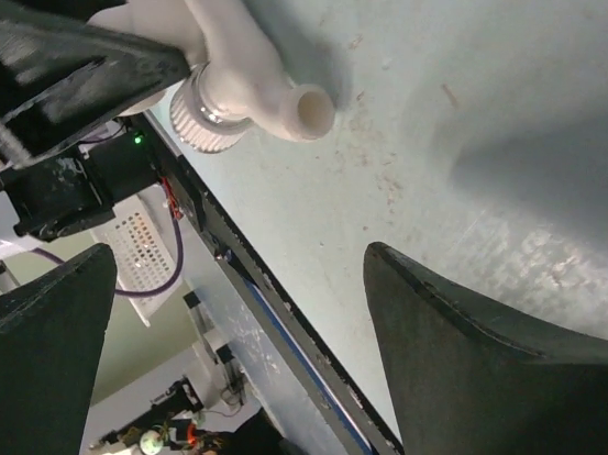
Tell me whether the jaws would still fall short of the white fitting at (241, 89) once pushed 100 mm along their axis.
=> No
